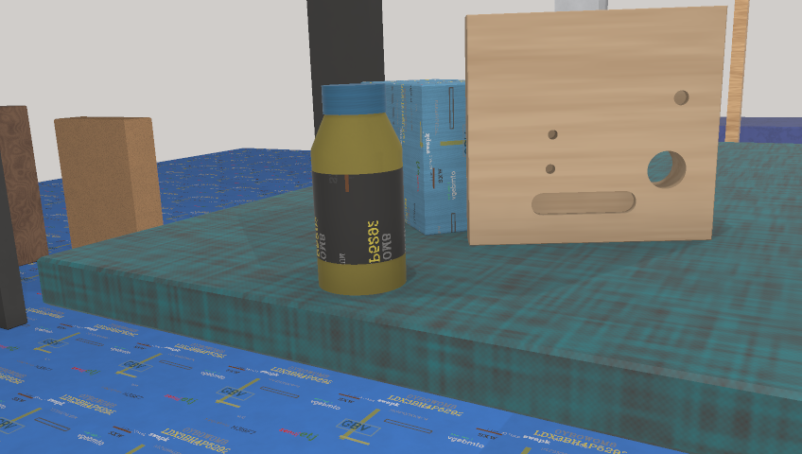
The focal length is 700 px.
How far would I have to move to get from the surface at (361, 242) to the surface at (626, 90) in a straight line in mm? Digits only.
177
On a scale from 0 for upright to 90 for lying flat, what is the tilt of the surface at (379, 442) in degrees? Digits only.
90
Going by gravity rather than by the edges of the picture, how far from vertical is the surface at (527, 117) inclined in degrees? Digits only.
0
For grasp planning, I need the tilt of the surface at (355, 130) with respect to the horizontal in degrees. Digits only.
65
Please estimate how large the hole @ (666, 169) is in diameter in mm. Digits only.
22
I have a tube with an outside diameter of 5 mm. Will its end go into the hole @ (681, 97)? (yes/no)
yes
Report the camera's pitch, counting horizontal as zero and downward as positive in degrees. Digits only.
13
